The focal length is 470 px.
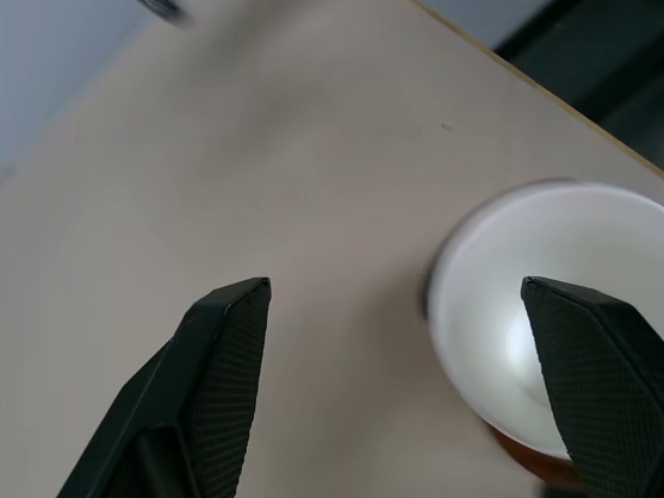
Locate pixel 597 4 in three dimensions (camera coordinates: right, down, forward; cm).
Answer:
(57.0, -52.7, 98.7)

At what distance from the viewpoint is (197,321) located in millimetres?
75

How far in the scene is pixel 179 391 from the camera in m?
0.062

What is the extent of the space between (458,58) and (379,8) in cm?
9.4

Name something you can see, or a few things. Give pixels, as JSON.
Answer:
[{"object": "top cup", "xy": [608, 249]}]

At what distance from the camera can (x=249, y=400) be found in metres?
0.084

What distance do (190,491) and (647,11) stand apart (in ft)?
4.041

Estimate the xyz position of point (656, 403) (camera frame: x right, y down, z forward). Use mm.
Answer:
(42, 20, 59)

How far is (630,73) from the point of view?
93.5cm

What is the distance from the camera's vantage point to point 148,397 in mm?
62

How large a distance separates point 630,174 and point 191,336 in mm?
251

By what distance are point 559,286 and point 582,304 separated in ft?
0.045

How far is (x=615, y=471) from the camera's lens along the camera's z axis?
66 mm

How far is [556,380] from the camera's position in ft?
0.283

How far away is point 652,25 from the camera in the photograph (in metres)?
0.941
